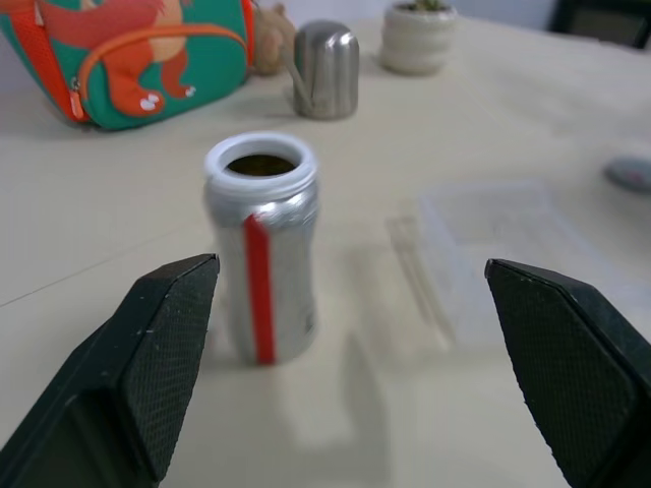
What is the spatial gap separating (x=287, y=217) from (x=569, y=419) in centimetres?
11.5

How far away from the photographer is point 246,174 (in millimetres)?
180

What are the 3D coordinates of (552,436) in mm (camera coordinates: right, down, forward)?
(42, 36, 74)

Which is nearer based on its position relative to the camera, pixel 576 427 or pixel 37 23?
pixel 576 427

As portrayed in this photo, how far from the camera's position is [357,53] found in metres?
0.427

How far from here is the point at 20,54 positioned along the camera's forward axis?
0.385 meters

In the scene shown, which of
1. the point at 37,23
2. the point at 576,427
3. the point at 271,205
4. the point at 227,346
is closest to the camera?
the point at 576,427

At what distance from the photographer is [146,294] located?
71mm

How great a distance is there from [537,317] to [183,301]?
6.9 cm

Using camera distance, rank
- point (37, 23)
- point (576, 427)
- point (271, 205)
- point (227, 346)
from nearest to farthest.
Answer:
point (576, 427)
point (271, 205)
point (227, 346)
point (37, 23)

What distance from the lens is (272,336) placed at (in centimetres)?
19.7

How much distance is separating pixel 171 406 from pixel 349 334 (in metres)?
0.164

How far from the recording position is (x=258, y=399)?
0.198m

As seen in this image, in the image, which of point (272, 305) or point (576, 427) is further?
point (272, 305)

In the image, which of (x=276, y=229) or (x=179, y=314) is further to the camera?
(x=276, y=229)

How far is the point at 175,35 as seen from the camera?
0.417m

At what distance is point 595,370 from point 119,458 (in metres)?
0.076

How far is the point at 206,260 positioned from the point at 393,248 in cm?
19.9

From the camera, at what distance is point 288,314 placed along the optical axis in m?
0.192

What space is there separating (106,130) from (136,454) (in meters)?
0.457

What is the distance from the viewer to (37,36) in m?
0.372

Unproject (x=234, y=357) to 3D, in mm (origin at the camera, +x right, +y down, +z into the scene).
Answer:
(-50, 62, 217)

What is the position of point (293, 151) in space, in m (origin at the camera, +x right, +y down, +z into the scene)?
(-0.015, -0.040, 0.174)
